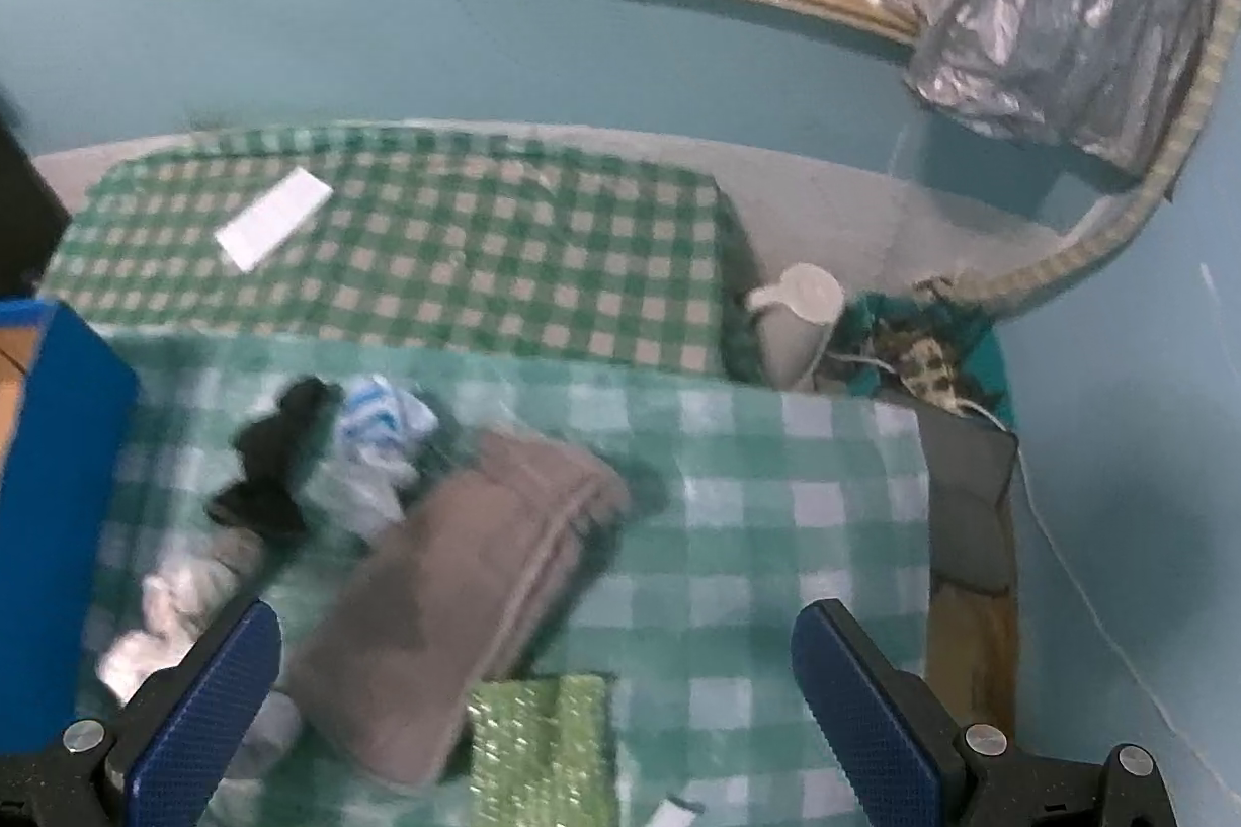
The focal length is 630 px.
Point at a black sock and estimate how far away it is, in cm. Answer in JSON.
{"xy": [274, 465], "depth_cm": 34.5}
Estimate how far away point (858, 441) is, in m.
0.37
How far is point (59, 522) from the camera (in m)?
0.30
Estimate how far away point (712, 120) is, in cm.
81.9
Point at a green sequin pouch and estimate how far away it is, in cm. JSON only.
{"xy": [543, 773], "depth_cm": 28.7}
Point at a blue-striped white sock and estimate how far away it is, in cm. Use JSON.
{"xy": [381, 444], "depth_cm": 33.1}
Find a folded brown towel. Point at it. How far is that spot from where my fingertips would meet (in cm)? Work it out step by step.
Where the fingertips would meet: at (541, 602), depth: about 12.9 cm
Folded brown towel: at (462, 586), depth: about 29.6 cm
Ahead = object depth - fingertip depth = 29.6 - 12.9 = 16.7 cm
Right of the fingertips: about -3.7 cm
Down from the fingertips: about 4.0 cm
Distance = sqrt(ahead^2 + right^2 + down^2) = sqrt(16.7^2 + (-3.7)^2 + 4.0^2) = 17.6 cm
